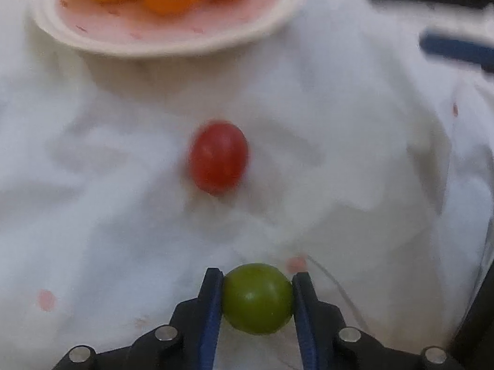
the small red tomato span across (millimetres)	31
